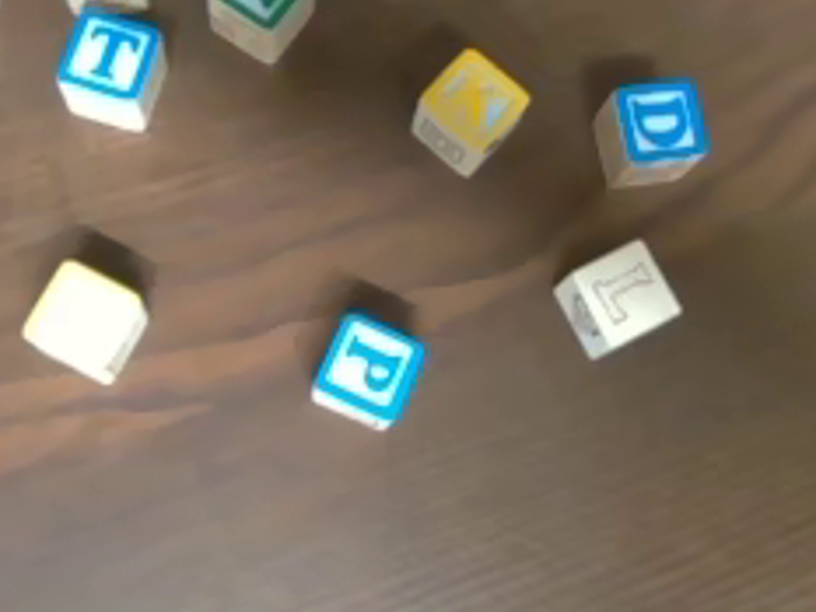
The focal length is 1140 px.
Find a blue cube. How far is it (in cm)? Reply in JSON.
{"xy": [369, 368], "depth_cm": 38.8}
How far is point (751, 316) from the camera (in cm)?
43.8
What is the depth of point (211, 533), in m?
0.401
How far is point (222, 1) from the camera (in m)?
0.418
